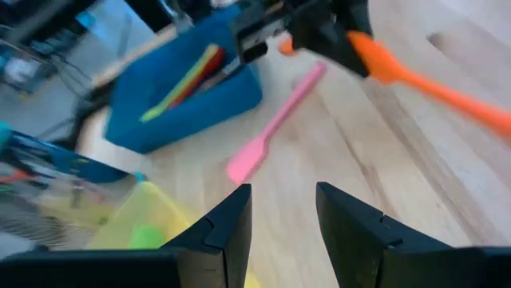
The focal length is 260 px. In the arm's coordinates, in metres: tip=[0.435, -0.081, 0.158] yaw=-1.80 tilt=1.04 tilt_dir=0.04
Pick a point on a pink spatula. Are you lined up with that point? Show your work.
Pink spatula: at (245, 161)
Where the gripper would land if lowered vertically: (342, 266)
Error right in the image ≈ -0.098 m
Error up in the image ≈ 0.133 m
Image right, in the arm's axes = (cos(yaw), sin(yaw)) = (cos(-1.80), sin(-1.80)) = (-0.227, -0.974)
Image up, in the arm's axes = (-sin(yaw), cos(yaw)) = (0.974, -0.227)
Move = error right * image right + error up * image up = -0.098 * (-0.227, -0.974) + 0.133 * (0.974, -0.227) = (0.152, 0.065) m
Goal = tip + move = (0.435, -0.081) + (0.152, 0.065) = (0.587, -0.016) m
Distance to move = sqrt(0.152^2 + 0.065^2) = 0.165 m
Lined up (within 0.02 m)? 0.165 >= 0.02, so no
